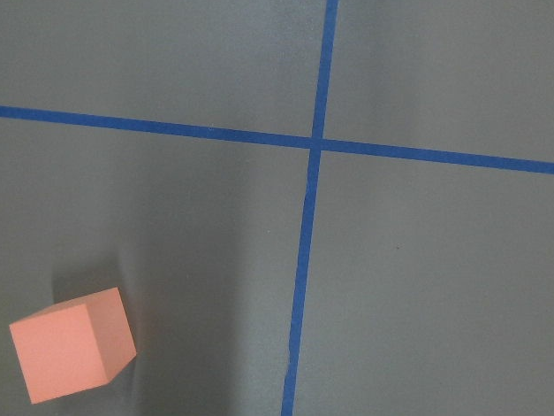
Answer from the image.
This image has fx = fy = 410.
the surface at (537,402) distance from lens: 14.2 inches.
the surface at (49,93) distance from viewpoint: 14.3 inches.
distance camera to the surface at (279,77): 14.2 inches.
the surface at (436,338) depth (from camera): 14.2 inches.
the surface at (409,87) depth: 14.1 inches.
